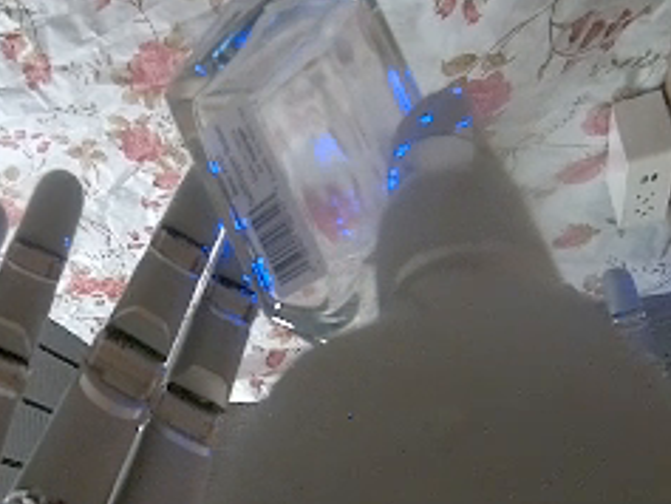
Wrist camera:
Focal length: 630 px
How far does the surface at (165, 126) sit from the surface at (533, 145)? 43.3 cm
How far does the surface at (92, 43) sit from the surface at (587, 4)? 42.4 cm
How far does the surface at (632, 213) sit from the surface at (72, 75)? 64.7 cm
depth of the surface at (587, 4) 67.2 cm
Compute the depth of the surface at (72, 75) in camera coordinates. 57.9 cm
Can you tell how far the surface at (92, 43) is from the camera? 56.4 cm
